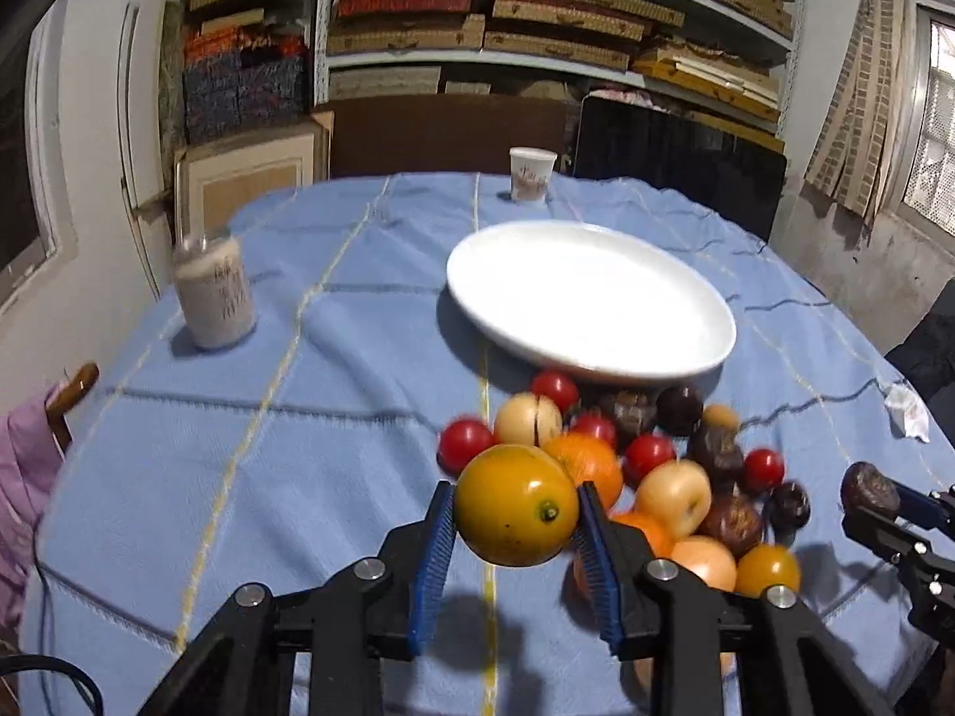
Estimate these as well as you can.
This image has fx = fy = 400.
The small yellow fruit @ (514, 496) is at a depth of 0.10 m.
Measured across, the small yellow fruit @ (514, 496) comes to 0.03 m.
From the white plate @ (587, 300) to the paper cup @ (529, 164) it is 0.31 m.
